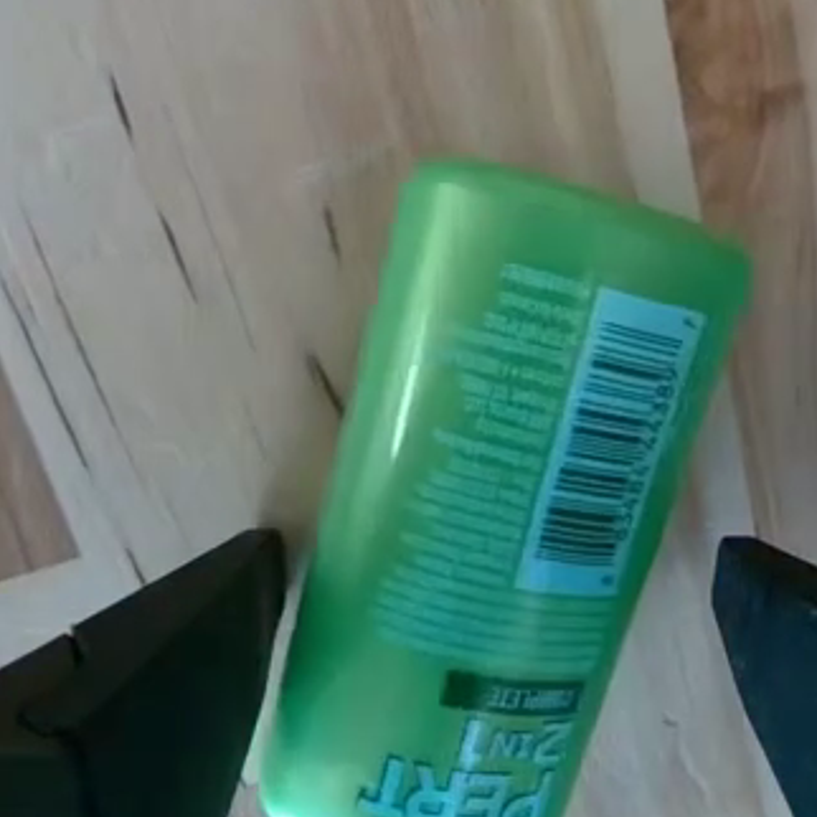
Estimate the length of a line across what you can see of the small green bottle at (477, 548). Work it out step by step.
True size ≈ 3.6 cm
Opposite edges: (326, 510), (641, 590)
Size in the image = √((641 − 326)² + (590 − 510)²) = 325 px
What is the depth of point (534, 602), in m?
0.086
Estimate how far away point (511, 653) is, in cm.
8.7
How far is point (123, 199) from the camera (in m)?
0.095
